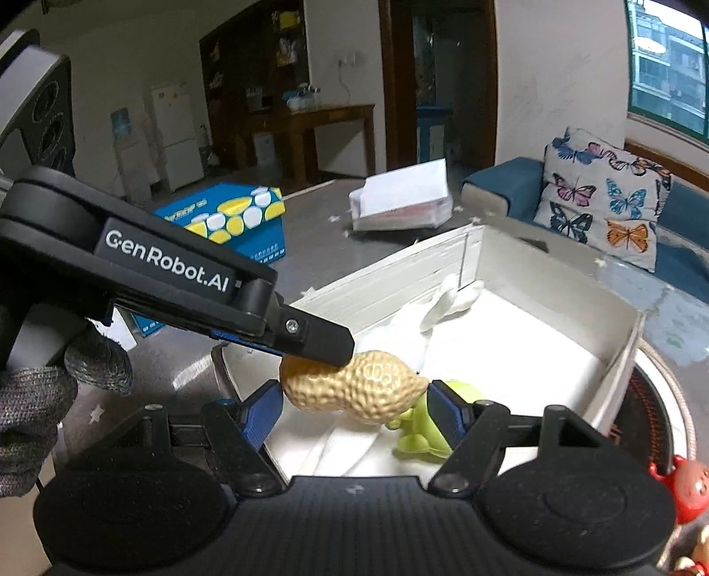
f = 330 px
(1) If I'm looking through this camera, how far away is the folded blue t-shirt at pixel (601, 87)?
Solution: I don't see any folded blue t-shirt in this image.
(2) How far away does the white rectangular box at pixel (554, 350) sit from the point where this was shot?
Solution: Depth: 26.6 centimetres.
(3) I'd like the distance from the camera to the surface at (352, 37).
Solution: Close to 194.4 centimetres.
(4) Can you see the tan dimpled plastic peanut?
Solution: Yes.
